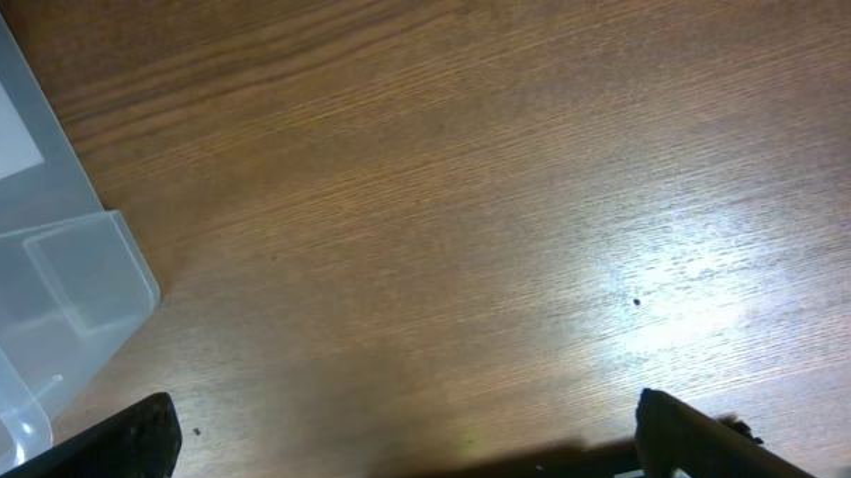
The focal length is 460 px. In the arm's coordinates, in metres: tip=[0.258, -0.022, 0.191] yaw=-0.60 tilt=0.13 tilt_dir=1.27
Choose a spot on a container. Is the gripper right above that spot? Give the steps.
Container: pixel (55, 293)
Spot straight below the gripper: (411, 210)
Offset right in the picture: about -0.241 m
Offset up in the picture: about -0.058 m
Picture right, in the arm's axes = (cos(yaw), sin(yaw)) = (cos(-0.60), sin(-0.60)) = (0.825, -0.565)
Picture up, in the arm's axes = (-sin(yaw), cos(yaw)) = (0.565, 0.825)
Move = offset right * picture right + offset up * picture up = -0.241 * (0.825, -0.565) + (-0.058) * (0.565, 0.825) = (-0.232, 0.088) m
Goal = tip + move = (0.258, -0.022) + (-0.232, 0.088) = (0.026, 0.066) m
Length of the move = sqrt((-0.232)^2 + 0.088^2) = 0.248 m
Lined up (within 0.02 m)? 0.248 >= 0.02, so no
